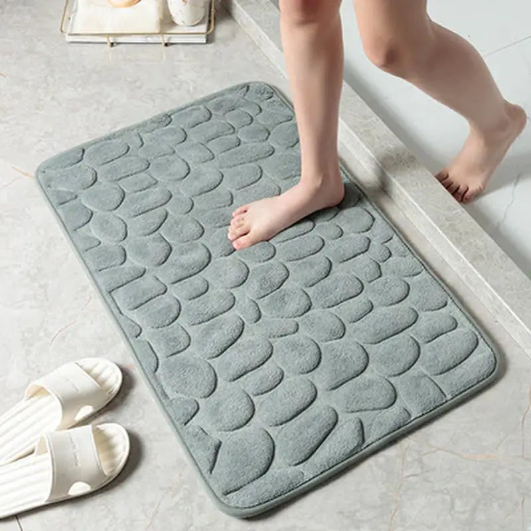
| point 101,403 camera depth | 220 cm |
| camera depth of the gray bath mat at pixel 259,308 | 230 cm |
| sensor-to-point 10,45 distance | 279 cm |
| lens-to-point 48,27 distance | 282 cm |
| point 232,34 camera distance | 280 cm |
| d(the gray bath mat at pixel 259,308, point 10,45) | 88 cm |
